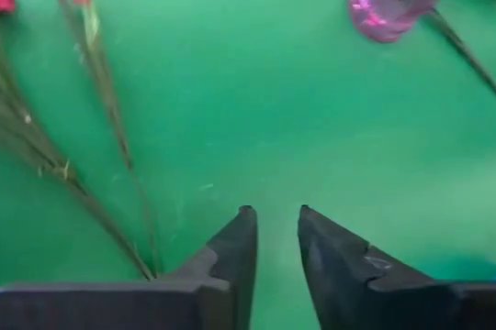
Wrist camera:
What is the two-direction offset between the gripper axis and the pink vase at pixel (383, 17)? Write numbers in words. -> eleven centimetres to the right, then nine centimetres up
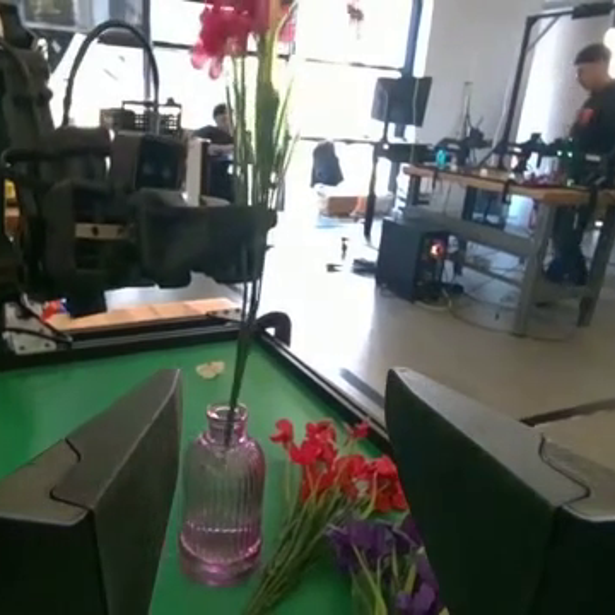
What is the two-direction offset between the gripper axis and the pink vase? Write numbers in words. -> three centimetres to the left, then seventeen centimetres down
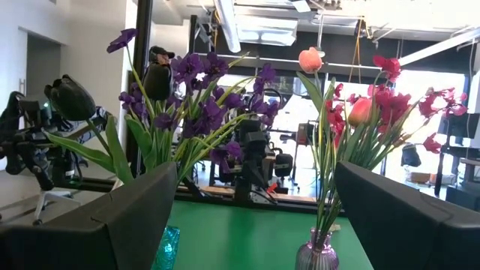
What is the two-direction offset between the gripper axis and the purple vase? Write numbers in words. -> ten centimetres to the right, then twenty-three centimetres down
